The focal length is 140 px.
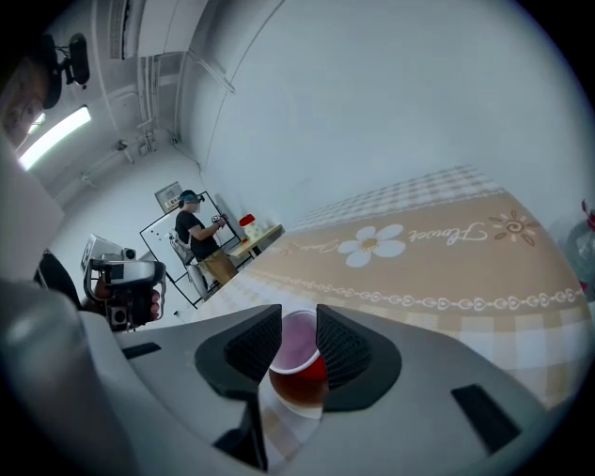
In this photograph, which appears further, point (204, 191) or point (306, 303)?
point (204, 191)

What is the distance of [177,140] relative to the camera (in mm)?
1824

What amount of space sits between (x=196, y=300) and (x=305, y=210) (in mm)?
2283

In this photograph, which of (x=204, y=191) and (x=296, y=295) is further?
(x=204, y=191)

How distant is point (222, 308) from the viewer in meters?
0.445

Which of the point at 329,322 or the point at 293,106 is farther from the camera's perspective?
the point at 293,106

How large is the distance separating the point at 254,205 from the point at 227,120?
1001mm

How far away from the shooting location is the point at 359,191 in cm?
80.5

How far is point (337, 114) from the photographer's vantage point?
59.7 centimetres

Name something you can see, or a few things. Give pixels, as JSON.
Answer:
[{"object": "cup", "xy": [300, 364]}]

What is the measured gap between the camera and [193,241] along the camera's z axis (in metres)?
1.243

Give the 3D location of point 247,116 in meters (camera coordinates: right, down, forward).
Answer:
(-0.423, -1.036, 0.938)

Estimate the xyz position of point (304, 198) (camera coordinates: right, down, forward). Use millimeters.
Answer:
(55, -327, 1138)

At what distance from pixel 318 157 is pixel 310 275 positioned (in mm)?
791

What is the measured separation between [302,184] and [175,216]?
223.0 cm

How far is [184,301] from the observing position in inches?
76.15

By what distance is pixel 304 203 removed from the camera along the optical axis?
1.168m

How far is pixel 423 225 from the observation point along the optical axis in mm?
269
